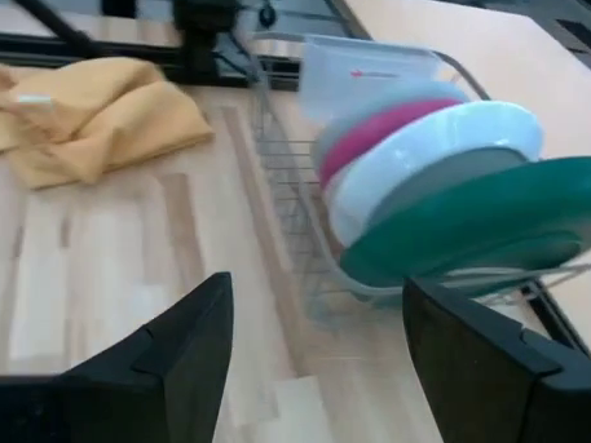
[request] what is distance of the frosted container located at 362,66 to the camera
Give it in cm. Leave out the unit.
[reply] 55.1
[request] What is the distance between the camera and the spot at pixel 100,363? Give it in cm. Leave out the unit.
[reply] 6.1
[request] Need depth of the spot at pixel 255,401 from the camera. Give it in cm. Leave out the unit.
[reply] 38.3
[request] What is the depth value of the spot at pixel 177,399? Give it in cm. Leave out the unit.
[reply] 6.3
[request] distance from camera to the spot at pixel 433,249? Give it in cm. Leave out the unit.
[reply] 30.9
[request] Is the spot at pixel 367,16 in front of the spot at pixel 499,341, as seen from the camera? (Y/N)
[reply] N
[request] So how far away from us is the spot at pixel 409,391 in this picture? Give it in cm. Leave out the unit.
[reply] 42.8
